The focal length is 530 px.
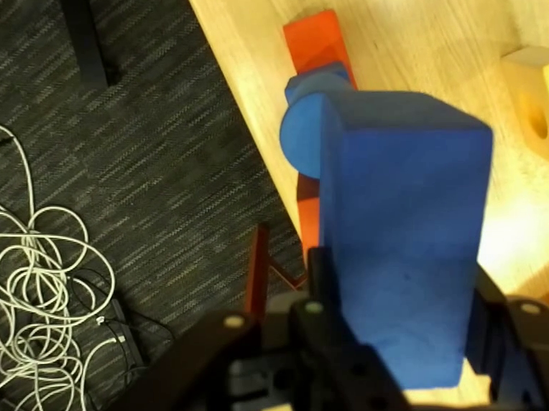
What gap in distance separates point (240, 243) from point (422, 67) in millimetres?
1171

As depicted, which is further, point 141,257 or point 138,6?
point 141,257

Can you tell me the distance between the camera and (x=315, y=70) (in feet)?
1.158

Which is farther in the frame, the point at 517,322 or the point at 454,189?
the point at 454,189

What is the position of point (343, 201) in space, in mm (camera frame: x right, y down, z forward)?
(18, -1, 141)

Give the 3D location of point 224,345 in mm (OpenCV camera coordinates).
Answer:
(-10, 29, 108)

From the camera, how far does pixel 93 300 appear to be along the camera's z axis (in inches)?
62.94

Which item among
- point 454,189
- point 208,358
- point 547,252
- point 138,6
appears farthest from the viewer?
point 138,6

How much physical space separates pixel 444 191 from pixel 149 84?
133.6 centimetres

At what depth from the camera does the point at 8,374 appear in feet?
5.409

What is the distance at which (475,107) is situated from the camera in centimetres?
40.7

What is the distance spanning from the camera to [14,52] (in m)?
1.374

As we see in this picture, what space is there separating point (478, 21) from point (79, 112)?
4.036 ft

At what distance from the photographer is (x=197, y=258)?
1.551 meters

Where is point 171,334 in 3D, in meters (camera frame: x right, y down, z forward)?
(-0.321, 0.405, 1.646)

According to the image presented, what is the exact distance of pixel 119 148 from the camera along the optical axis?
1.447 m

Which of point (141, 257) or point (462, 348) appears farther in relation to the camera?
point (141, 257)

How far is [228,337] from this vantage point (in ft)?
0.363

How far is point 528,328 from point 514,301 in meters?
0.013

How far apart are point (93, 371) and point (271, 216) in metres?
0.769

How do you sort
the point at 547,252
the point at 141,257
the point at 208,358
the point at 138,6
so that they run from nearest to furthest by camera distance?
the point at 208,358
the point at 547,252
the point at 138,6
the point at 141,257

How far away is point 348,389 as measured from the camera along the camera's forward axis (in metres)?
0.088

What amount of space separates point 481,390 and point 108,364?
1.400m
